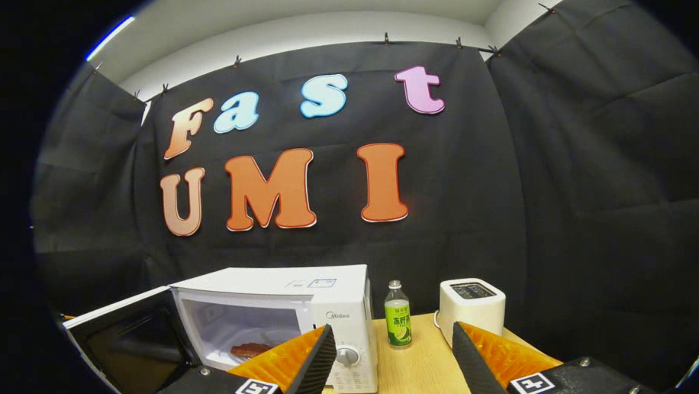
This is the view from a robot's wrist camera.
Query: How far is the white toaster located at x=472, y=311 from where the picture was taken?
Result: 16 in
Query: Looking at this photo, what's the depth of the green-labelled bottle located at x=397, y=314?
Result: 21 in
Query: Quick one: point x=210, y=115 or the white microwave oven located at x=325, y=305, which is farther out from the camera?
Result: Point x=210, y=115
